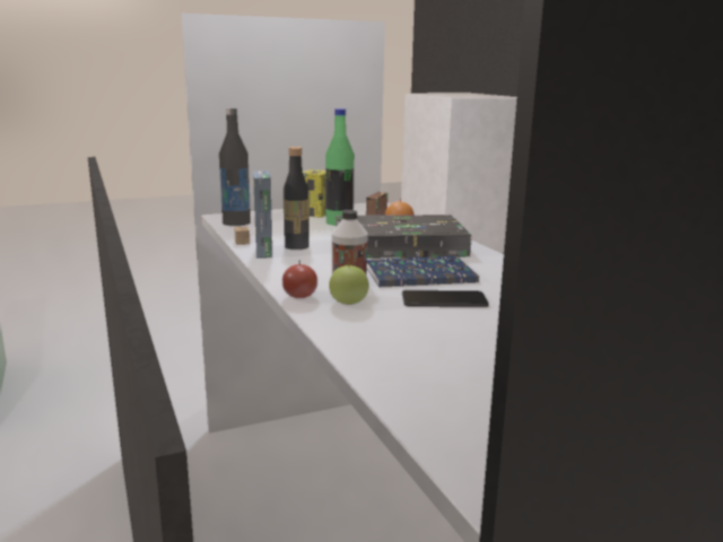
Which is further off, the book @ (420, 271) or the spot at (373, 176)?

the spot at (373, 176)

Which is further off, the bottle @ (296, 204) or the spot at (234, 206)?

the spot at (234, 206)

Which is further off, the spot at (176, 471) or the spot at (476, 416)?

the spot at (476, 416)

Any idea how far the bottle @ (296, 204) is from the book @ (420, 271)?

0.34 m

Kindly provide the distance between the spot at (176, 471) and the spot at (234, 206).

1.32 m

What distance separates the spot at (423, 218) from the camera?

1.59 m

